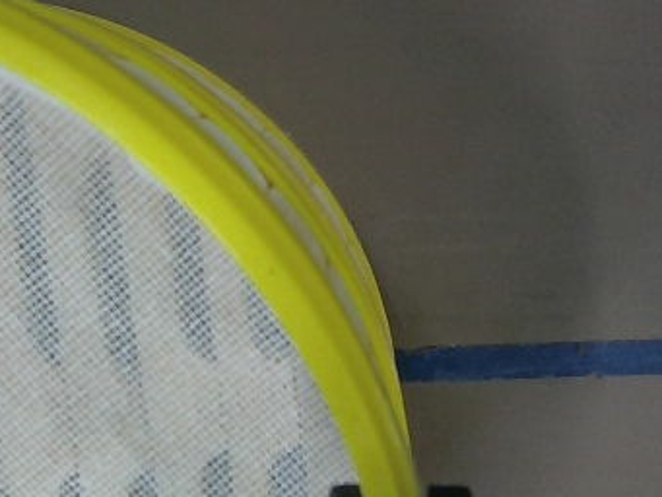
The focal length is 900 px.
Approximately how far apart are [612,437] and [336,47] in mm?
132

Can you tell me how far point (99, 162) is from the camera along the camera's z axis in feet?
0.56

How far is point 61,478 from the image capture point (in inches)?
7.56

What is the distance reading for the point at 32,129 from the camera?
0.553ft

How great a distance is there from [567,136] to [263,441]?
11.9cm

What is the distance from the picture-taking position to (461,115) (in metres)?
0.24

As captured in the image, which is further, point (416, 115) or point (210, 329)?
point (416, 115)

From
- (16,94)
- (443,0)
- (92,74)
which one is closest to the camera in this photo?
(92,74)

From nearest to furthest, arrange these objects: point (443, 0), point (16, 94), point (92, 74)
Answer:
point (92, 74)
point (16, 94)
point (443, 0)

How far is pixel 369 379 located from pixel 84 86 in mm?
57

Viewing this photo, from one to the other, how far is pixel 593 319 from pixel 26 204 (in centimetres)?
15.3

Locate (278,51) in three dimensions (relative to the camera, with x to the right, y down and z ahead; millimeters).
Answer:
(-14, -52, 237)

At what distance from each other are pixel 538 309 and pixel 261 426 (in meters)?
0.10

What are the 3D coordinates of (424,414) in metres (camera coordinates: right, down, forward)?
(0.026, 0.046, 0.254)

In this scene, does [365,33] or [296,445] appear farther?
[365,33]

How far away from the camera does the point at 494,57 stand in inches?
9.33

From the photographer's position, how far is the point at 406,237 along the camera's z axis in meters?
0.24

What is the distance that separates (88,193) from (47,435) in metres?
0.05

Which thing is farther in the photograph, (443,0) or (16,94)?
(443,0)

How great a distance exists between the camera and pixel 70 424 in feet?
0.62

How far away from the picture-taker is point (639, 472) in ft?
0.84

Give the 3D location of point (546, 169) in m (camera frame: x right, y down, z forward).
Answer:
(0.058, -0.021, 0.242)

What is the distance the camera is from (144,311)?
0.18 m
